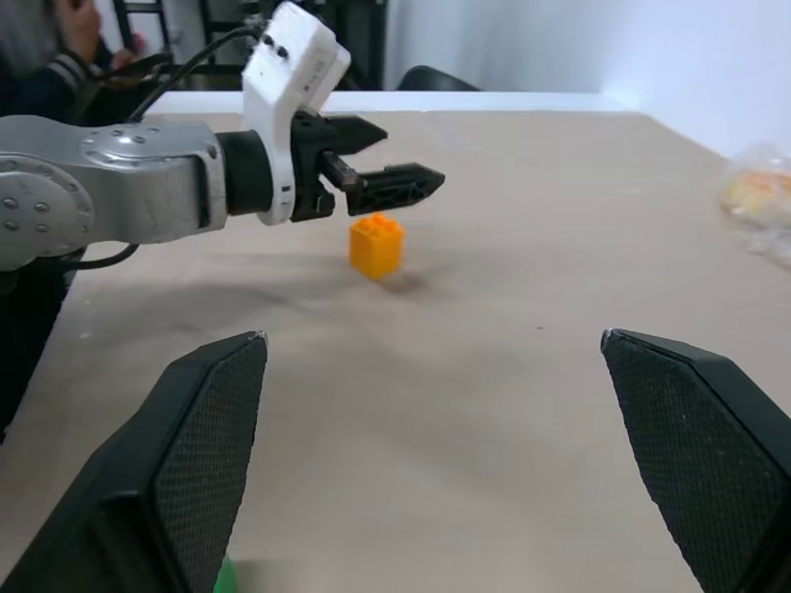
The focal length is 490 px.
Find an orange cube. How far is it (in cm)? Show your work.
Location: (377, 242)
Edge pixels: (349, 246), (402, 246)
Size in pixels = 402 - 349 = 53 px
Actual size ≈ 4.1 cm
Distance from the camera = focal length * actual size / size in pixels = 490 * 4.1 / 53 = 37.9 cm
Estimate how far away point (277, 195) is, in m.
0.28
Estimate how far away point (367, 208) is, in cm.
30.7
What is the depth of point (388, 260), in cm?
37.5
